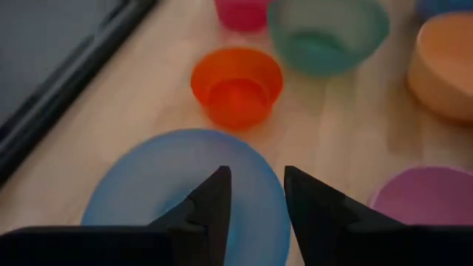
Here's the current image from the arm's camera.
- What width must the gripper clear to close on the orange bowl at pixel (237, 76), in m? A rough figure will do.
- Somewhere near 0.11 meters.
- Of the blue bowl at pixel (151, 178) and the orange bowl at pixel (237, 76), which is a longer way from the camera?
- The orange bowl lies farther out.
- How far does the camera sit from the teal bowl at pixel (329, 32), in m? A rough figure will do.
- Close to 0.39 meters.
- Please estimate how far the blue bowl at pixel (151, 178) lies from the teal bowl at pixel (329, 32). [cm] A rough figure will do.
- About 35 centimeters.
